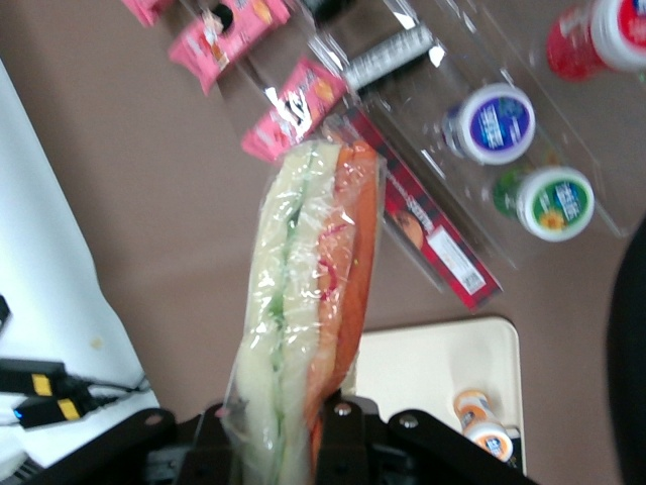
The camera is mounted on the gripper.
depth of the sandwich at <308, 304>
Write null for anything that's not in the picture.
roughly 140 mm
What is the Euclidean distance between point <419, 272> and point <437, 313>?
roughly 64 mm
For this photo, is point <271, 231> or point <602, 293> closer to the camera?
point <271, 231>
